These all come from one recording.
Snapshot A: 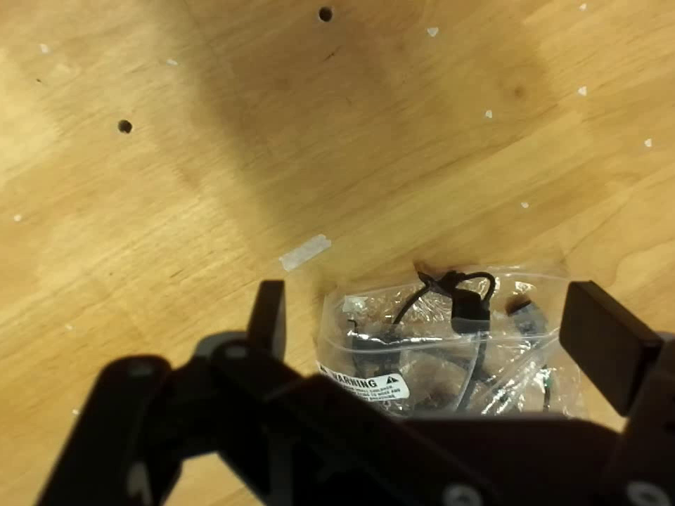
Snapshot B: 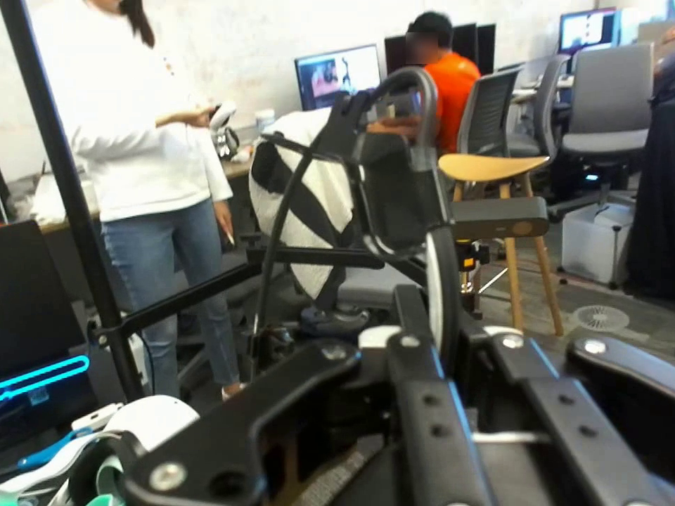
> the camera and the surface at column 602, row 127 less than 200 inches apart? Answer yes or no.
yes
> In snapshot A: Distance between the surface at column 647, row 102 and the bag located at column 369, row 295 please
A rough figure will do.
That's roughly 10 inches.
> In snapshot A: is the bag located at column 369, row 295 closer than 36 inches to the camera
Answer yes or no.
yes
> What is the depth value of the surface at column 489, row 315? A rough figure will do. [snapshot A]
Roughly 16 inches from the viewpoint.
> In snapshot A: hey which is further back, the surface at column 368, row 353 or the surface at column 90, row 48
That's the surface at column 368, row 353.
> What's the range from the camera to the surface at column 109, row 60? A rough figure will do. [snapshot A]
Roughly 14 inches.
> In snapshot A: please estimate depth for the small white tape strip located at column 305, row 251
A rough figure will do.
I'd estimate 15 inches.
